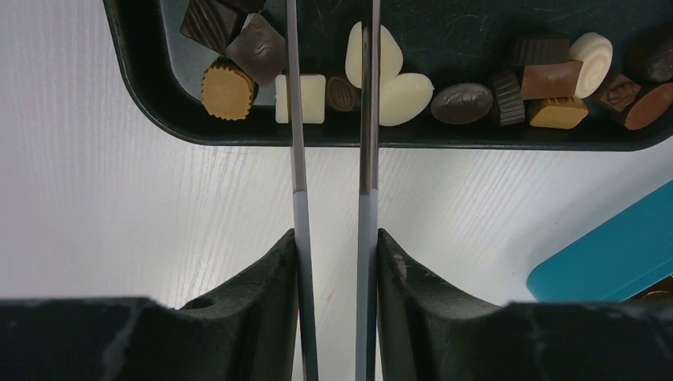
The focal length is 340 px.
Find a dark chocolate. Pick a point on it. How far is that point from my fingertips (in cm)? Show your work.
Where the fingertips would meet: pixel (337, 234), depth ≈ 14.9 cm
Dark chocolate: pixel (648, 59), depth ≈ 20.7 cm
Forward = object depth − fingertip depth = 20.7 − 14.9 = 5.8 cm
Right of the fingertips ≈ 18.8 cm
Down from the fingertips ≈ -9.9 cm
Distance = √(forward² + right² + down²) = √(5.8² + 18.8² + (-9.9)²) = 22.0 cm
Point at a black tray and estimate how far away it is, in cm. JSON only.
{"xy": [454, 35], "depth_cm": 19.8}
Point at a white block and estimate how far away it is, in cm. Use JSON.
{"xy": [312, 79], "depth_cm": 18.5}
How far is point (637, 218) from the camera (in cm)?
27.4
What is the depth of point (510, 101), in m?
0.201
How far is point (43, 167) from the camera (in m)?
0.211
